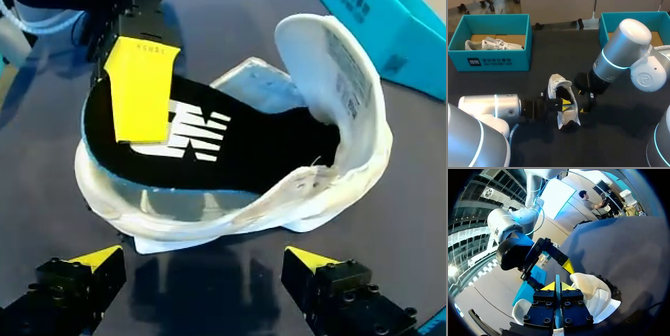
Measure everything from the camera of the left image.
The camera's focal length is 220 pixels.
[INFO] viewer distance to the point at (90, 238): 186 mm
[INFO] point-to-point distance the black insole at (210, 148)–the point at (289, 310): 175 mm
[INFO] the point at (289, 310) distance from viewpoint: 176 mm
